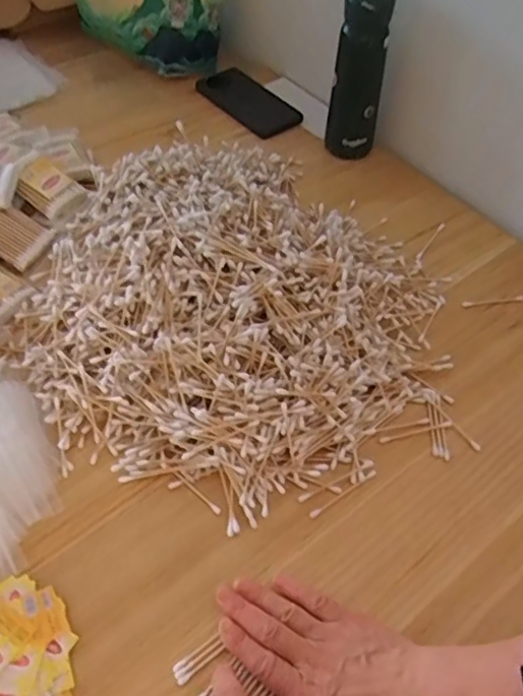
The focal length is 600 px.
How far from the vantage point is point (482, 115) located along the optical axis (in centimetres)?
62.4

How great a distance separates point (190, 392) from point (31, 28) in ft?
2.423

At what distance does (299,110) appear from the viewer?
84.6 cm

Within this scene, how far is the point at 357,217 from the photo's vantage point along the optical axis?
28.29 inches

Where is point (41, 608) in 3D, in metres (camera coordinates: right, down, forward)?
(-0.159, 0.188, 0.435)

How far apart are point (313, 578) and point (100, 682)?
167 millimetres

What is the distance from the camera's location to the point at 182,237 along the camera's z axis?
584 millimetres

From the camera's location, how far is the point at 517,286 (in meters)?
0.627

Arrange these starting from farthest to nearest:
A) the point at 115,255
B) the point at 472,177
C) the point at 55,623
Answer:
the point at 472,177
the point at 115,255
the point at 55,623

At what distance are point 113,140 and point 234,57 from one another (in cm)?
23.7

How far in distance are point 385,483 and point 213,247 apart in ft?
0.885

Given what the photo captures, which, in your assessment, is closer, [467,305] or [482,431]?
[482,431]

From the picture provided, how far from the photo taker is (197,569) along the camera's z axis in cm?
46.4

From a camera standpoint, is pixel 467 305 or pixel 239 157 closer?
pixel 467 305

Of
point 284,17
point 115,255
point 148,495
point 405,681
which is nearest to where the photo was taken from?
point 405,681

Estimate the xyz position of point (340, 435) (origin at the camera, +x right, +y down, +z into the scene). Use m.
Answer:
(0.069, 0.076, 0.522)

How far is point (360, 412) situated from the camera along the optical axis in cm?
53.8

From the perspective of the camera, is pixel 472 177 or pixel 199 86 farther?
pixel 199 86

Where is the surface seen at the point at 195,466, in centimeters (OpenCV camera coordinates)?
(-5.5, 10.0, 50.4)

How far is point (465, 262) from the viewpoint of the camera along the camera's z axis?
65.6 centimetres

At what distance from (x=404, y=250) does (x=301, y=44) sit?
39.6cm

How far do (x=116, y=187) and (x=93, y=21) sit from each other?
1.317 feet

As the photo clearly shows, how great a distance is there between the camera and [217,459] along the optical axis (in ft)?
1.651
